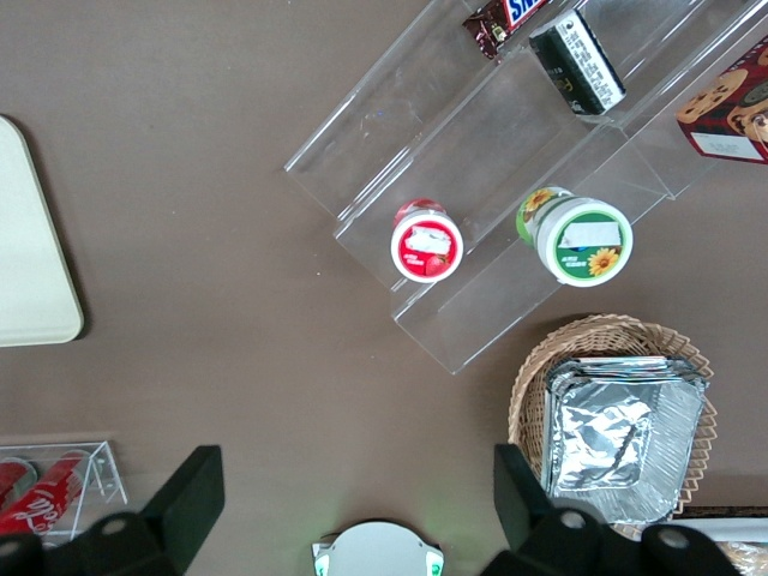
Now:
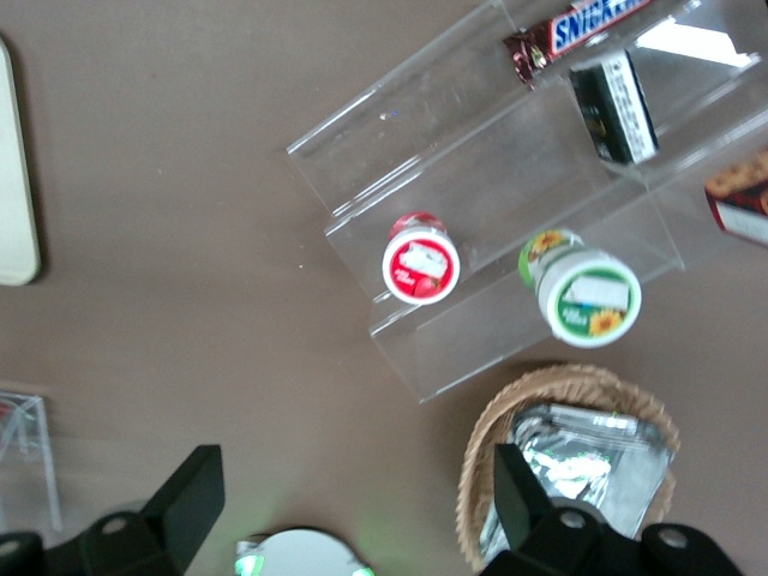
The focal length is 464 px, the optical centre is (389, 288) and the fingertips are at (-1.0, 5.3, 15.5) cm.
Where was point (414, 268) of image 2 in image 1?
[421, 249]
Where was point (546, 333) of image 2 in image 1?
[556, 284]
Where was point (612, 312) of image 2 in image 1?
[608, 250]
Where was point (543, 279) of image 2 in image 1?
[538, 233]
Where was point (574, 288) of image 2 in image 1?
[568, 235]
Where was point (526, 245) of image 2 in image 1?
[520, 207]
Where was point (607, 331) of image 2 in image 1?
[607, 268]
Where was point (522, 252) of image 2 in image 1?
[518, 214]
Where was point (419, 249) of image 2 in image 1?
[422, 231]
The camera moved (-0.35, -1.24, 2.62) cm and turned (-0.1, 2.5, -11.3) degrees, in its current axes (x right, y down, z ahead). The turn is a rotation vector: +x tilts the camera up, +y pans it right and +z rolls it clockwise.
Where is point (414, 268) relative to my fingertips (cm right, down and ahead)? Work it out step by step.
In image 1: (421, 249)
Lens distortion: small
With the camera's turn undone = (421, 249) rotated by (0.1, -2.5, 11.3) degrees = (408, 253)
Parallax in y = 253 - 268 = -15 px
Pixels from centre = 253 - 288 = -35 px
Depth = (focal length * move down - pixels from centre * move ahead) / parallax = (464 * (-1.24) - (-35) * 2.62) / (-15) = (-575.36 - (-91.7)) / (-15) = -483.66 / (-15) = 32.2 cm
Right of the camera = (x - centre x) * depth / focal length = (414 - 389) * 32.2 / 464 = 1.7 cm
Down from the camera = (y - centre y) * depth / focal length = (268 - 288) * 32.2 / 464 = -1.4 cm
From the fingertips = (right, down, depth) - fingertips = (1.7, -1.4, 32.2) - (-1.0, 5.3, 15.5) = (2.7, -6.7, 16.7) cm
Between the fingers? no
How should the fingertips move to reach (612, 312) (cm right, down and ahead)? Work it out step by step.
In image 1: (608, 250)
Lens distortion: small
With the camera's turn undone = (608, 250) rotated by (0.1, -2.5, 11.3) degrees = (587, 291)
Parallax in x = 587 - 612 = -25 px
Pixels from centre = 587 - 389 = 198 px
Depth = (focal length * move right - pixels from centre * move ahead) / parallax = (464 * (-0.35) - 198 * 2.62) / (-25) = (-162.4 - 518.76) / (-25) = -681.16 / (-25) = 27.2 cm
Right of the camera = (x - centre x) * depth / focal length = (612 - 389) * 27.2 / 464 = 13.1 cm
Down from the camera = (y - centre y) * depth / focal length = (312 - 288) * 27.2 / 464 = 1.4 cm
From the fingertips = (right, down, depth) - fingertips = (13.1, 1.4, 27.2) - (-1.0, 5.3, 15.5) = (14.1, -3.9, 11.7) cm
Between the fingers? no
